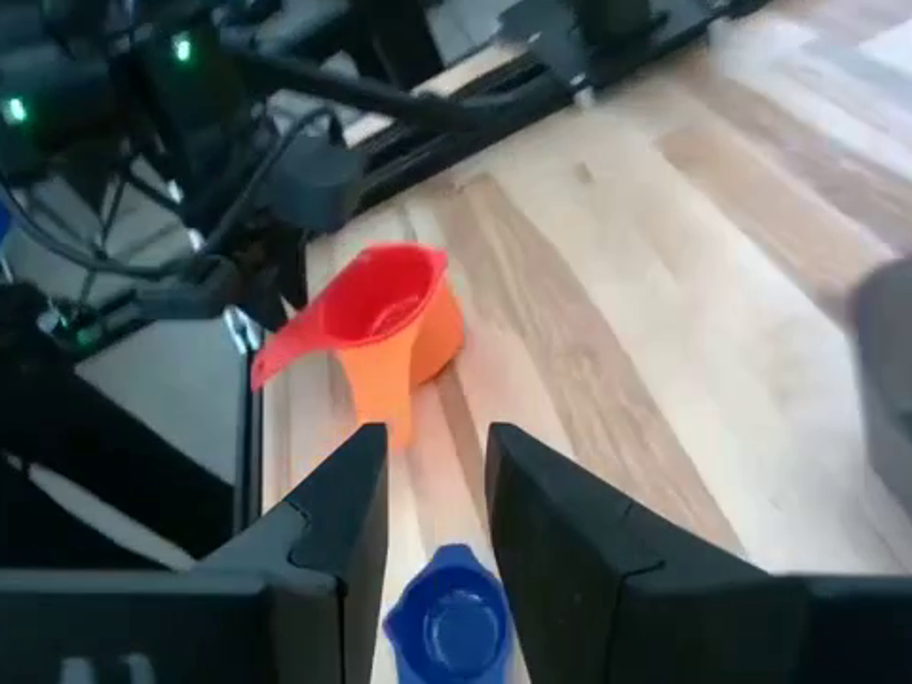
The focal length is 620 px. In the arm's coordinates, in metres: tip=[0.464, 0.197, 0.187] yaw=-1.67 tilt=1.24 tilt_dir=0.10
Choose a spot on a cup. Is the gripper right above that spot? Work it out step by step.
Cup: pixel (449, 618)
Where the gripper would land: below the image
Error right in the image ~ -0.075 m
Error up in the image ~ 0.052 m
Image right, in the arm's axes = (cos(yaw), sin(yaw)) = (cos(-1.67), sin(-1.67)) = (-0.099, -0.995)
Image up, in the arm's axes = (-sin(yaw), cos(yaw)) = (0.995, -0.099)
Move = error right * image right + error up * image up = -0.075 * (-0.099, -0.995) + 0.052 * (0.995, -0.099) = (0.059, 0.069) m
Target = tip + move = (0.464, 0.197) + (0.059, 0.069) = (0.523, 0.266) m
Distance to move = sqrt(0.059**2 + 0.069**2) = 0.091 m
Lined up (within 0.02 m)? 0.091 >= 0.02, so no
